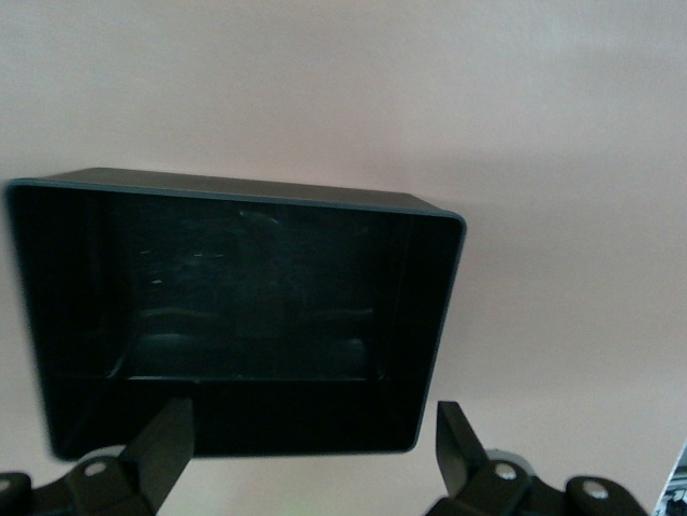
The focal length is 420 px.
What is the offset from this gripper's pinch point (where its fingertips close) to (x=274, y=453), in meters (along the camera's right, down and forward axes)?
(-0.057, 0.122, 0.225)

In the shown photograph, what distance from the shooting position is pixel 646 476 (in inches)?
24.97

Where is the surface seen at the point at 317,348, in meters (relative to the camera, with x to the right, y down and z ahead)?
(-0.032, 0.100, 0.465)

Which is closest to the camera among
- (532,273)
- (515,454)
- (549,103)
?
(549,103)

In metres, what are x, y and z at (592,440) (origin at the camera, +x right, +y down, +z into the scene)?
(0.350, 0.257, 0.586)

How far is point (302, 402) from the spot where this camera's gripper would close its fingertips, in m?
0.303

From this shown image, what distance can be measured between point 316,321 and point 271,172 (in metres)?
0.166

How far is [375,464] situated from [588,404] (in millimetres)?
300

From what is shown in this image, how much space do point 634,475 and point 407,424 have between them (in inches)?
18.22

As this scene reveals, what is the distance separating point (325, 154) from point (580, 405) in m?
0.478

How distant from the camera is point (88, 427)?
386 millimetres

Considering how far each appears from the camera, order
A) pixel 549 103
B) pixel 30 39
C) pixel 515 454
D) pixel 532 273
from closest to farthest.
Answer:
pixel 30 39 < pixel 549 103 < pixel 532 273 < pixel 515 454

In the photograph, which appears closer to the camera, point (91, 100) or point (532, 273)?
point (91, 100)

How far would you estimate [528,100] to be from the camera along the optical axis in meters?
0.394

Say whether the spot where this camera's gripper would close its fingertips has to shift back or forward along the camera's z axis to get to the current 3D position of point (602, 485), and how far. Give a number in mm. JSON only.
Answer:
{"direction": "back", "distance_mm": 69}

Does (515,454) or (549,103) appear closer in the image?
(549,103)

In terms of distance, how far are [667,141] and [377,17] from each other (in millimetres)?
331

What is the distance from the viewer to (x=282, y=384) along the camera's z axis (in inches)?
18.54

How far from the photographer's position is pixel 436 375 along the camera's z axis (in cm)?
50.3

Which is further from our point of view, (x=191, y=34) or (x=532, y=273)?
(x=532, y=273)

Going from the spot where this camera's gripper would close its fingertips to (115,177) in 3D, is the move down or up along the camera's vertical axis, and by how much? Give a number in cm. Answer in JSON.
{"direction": "up", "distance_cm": 12.1}

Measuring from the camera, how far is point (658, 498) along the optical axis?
2.157 ft

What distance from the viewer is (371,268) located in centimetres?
43.6

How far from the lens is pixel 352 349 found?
0.472 m

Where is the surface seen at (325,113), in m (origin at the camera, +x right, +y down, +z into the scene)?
(-0.018, -0.131, 0.372)

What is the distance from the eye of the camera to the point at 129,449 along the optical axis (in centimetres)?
11.5

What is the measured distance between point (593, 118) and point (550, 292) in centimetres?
19.2
